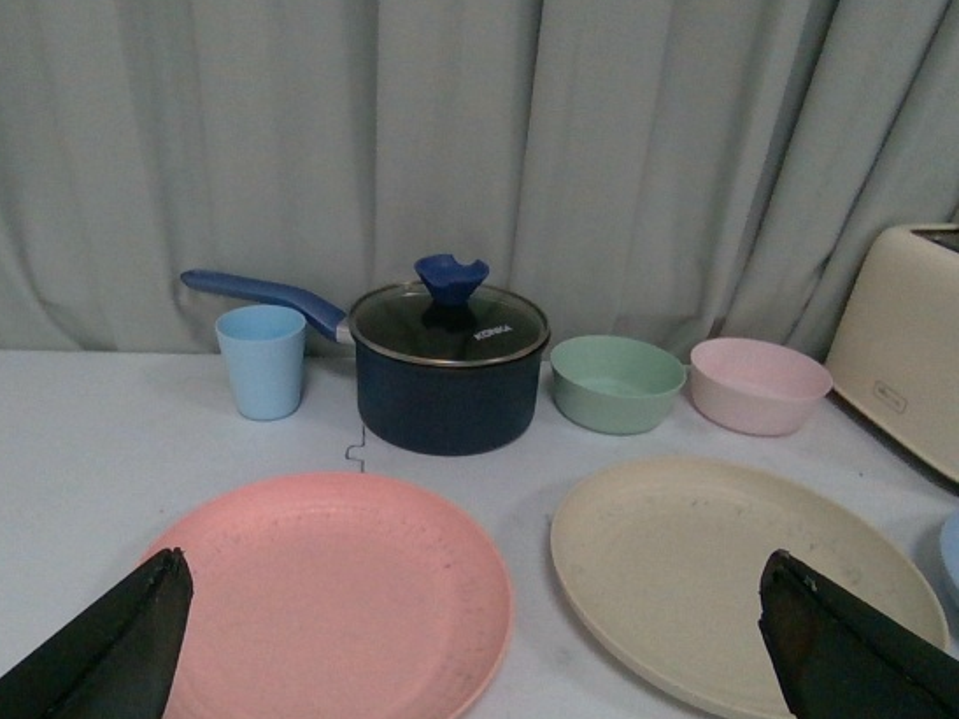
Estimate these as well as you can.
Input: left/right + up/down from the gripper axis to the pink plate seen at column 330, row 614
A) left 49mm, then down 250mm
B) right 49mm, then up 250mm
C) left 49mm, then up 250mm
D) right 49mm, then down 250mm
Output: A
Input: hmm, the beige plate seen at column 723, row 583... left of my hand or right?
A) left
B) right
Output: B
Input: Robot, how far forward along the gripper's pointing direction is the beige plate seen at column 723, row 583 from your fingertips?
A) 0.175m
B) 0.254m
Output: B
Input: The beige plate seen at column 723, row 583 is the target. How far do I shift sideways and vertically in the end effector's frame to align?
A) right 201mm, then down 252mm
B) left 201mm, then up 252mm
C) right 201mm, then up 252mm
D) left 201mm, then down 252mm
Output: A
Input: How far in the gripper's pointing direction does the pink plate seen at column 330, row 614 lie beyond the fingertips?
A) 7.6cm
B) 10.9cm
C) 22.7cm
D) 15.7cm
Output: C
